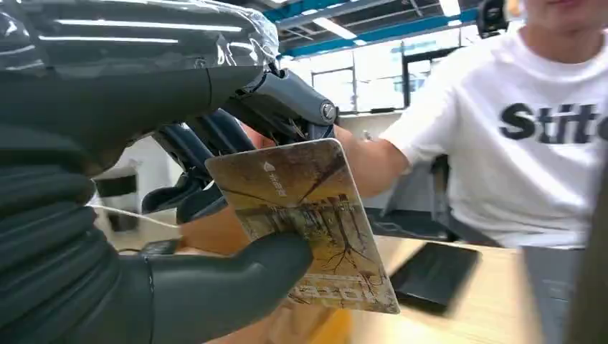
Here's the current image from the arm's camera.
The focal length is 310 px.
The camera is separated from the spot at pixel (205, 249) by 0.31 meters.
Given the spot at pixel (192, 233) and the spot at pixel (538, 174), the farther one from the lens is the spot at pixel (538, 174).
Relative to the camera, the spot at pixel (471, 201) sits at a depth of 0.60 meters.
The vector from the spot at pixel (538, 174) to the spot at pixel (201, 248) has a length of 0.53 meters.
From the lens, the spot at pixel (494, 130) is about 0.52 meters away.
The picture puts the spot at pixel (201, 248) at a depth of 0.31 meters.
